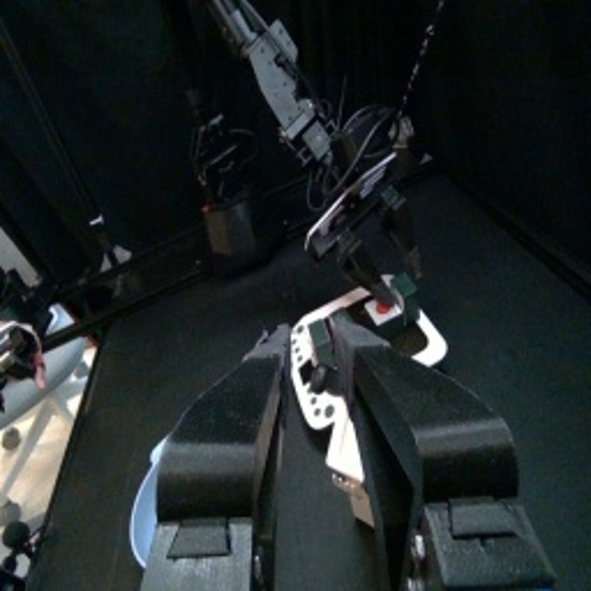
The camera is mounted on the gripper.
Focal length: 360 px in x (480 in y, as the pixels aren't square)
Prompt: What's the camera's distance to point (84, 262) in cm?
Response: approx. 96.8 cm

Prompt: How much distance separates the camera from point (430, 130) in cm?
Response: approx. 79.0 cm

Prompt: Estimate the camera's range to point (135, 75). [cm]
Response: approx. 78.9 cm

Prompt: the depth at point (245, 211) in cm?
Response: approx. 73.1 cm

